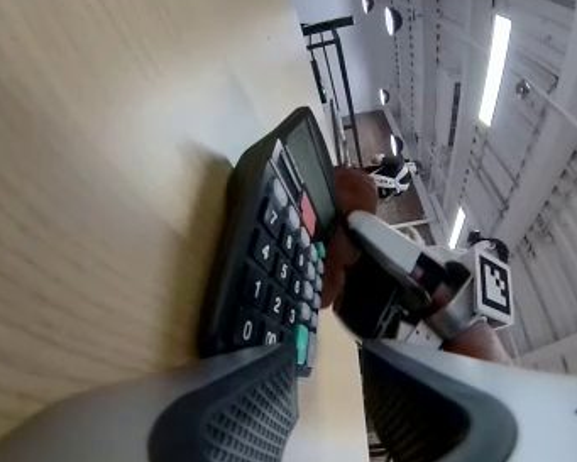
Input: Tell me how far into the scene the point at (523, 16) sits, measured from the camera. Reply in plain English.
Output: Close to 139.8 cm.
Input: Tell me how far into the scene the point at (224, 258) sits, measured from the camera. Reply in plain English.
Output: Close to 10.1 cm.
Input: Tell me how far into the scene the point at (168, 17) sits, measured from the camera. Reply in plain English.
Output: Close to 9.1 cm.
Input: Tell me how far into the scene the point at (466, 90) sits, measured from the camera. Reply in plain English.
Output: Close to 269.1 cm.
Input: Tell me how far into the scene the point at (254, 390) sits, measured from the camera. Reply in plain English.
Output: Close to 7.8 cm.
